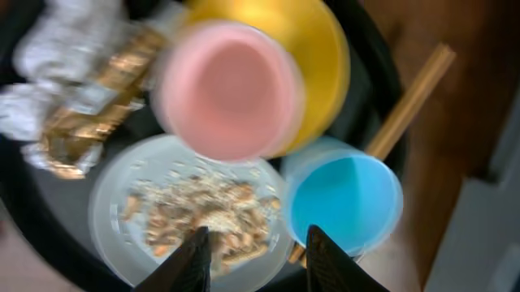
### Sweeping the gripper from the image's right edge toward its left edge, which object does it meet first, the blurred pink cup located at (231, 89) or the blue cup located at (344, 203)?
The blue cup

### To approach the blurred pink cup located at (231, 89) from the side facing the blue cup located at (344, 203), do I come in from the right or left, in the camera view?
Right

